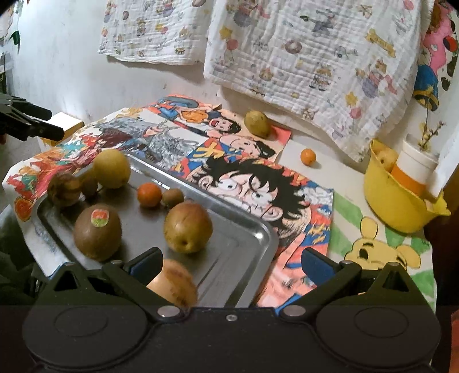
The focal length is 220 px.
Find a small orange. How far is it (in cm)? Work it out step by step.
Position in the image: (308, 156)
Opposite edges: (301, 151), (314, 163)
Span in the image = √((314 - 301)² + (163 - 151)²) = 18 px
True span ≈ 3.7 cm
Depth = focal length × true span / span in the image = 220 × 3.7 / 18 = 45.2 cm
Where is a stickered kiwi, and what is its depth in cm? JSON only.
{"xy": [97, 229], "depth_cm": 17.4}
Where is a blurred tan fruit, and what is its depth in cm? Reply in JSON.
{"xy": [175, 282], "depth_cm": 15.5}
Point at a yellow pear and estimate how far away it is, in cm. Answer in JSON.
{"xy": [112, 169], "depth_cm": 25.7}
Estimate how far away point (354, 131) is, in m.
0.386
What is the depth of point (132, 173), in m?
0.313
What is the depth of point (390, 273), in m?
0.067
